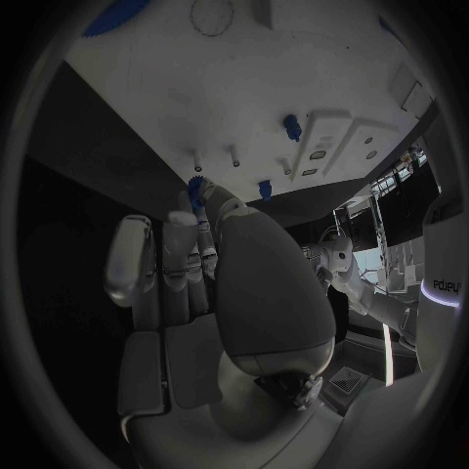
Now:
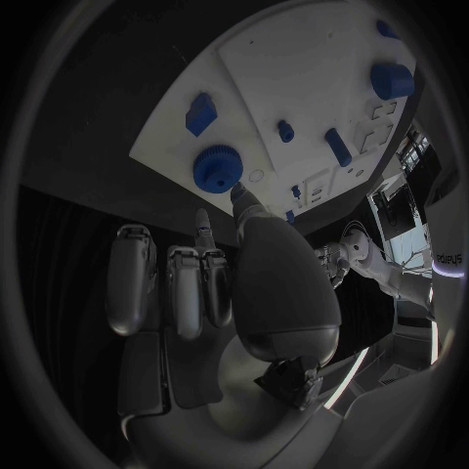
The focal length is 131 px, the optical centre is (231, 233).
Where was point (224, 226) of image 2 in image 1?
[147, 178]
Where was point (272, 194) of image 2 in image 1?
[243, 114]
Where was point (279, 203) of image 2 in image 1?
[253, 152]
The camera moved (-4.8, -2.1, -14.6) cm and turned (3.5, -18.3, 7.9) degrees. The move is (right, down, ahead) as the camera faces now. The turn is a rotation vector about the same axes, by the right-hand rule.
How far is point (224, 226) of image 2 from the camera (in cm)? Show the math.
Match in image 1: (147, 178)
Lens distortion: too large to triangulate
Depth ≈ 32.2 cm
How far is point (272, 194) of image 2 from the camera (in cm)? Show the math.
Match in image 1: (243, 114)
Lens distortion: too large to triangulate
Depth ≈ 24.1 cm
